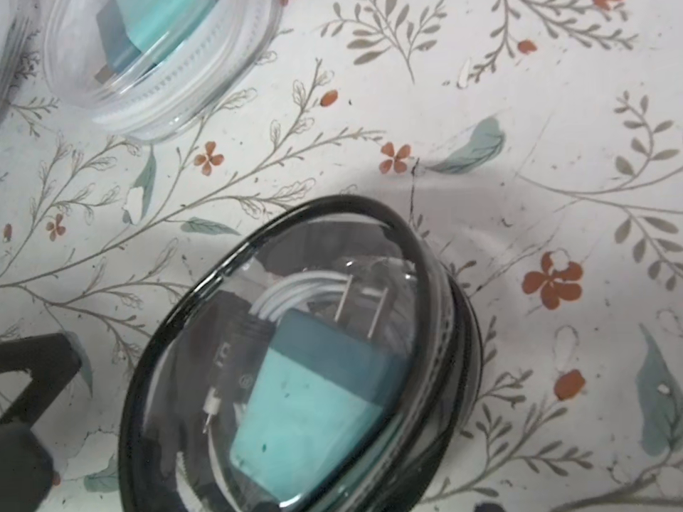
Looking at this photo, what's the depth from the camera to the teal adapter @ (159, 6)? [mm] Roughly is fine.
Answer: 186
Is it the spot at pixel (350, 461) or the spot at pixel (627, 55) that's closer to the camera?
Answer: spot at pixel (350, 461)
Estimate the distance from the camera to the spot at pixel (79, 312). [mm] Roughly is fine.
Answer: 220
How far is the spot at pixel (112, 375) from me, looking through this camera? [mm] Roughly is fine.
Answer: 205
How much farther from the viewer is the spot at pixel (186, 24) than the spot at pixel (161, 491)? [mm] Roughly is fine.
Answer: 53
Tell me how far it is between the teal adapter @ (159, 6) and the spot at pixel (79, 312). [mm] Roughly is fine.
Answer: 125
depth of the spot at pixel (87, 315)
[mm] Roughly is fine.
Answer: 218
